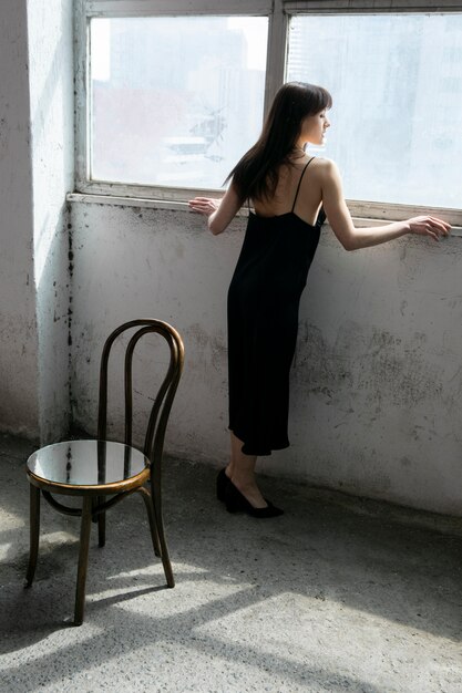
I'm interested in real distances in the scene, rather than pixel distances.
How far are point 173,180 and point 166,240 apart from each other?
10.3 inches

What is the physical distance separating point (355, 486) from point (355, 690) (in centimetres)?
118

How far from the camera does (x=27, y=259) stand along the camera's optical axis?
3.51 metres

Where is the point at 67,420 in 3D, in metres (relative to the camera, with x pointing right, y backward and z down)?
(-0.81, -3.88, 0.36)

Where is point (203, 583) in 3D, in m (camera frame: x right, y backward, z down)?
(-0.09, -2.69, 0.81)

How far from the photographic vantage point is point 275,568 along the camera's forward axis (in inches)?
110

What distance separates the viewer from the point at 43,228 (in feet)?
11.5

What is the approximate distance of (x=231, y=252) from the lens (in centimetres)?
332

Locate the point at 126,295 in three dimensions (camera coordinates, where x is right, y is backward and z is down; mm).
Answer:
(-477, -3596, -236)

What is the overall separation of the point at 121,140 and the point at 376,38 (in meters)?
1.21

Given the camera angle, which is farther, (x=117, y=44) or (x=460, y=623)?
(x=117, y=44)

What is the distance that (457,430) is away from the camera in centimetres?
307

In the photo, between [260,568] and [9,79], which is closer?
[260,568]

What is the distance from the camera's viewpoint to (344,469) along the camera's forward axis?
3.31 m

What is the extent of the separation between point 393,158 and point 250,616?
68.2 inches

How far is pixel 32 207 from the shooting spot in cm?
343

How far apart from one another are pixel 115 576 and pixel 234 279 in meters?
1.18

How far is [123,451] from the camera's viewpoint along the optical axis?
2.62 m

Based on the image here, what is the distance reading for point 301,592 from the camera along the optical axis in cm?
266

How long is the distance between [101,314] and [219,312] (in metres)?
0.62

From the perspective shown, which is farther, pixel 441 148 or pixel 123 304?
pixel 123 304
